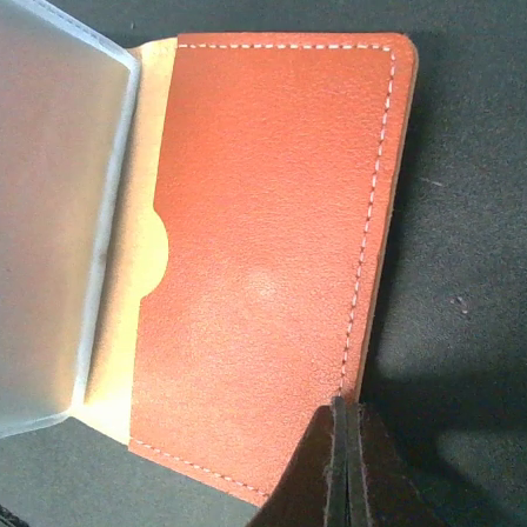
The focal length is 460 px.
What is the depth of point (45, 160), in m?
0.101
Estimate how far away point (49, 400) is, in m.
0.118
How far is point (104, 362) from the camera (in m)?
0.123
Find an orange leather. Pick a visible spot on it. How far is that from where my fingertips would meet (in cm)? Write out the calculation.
Where the fingertips would meet: at (346, 429), depth ≈ 9.6 cm
Orange leather: at (286, 121), depth ≈ 9.7 cm
Ahead = object depth - fingertip depth = 9.7 - 9.6 = 0.1 cm
Right of the fingertips ≈ -1.3 cm
Down from the fingertips ≈ -6.5 cm
Distance = sqrt(ahead^2 + right^2 + down^2) = sqrt(0.1^2 + (-1.3)^2 + (-6.5)^2) = 6.6 cm
